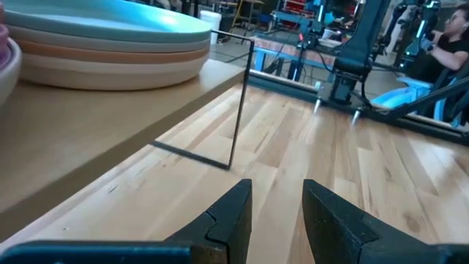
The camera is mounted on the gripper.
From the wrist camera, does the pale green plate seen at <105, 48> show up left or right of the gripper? Left.
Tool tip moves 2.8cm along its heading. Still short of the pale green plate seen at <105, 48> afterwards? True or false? True.
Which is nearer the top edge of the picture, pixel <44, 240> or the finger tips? The finger tips.
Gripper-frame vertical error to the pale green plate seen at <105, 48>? Up 5.8cm.
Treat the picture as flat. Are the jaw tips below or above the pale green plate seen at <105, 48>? Below.
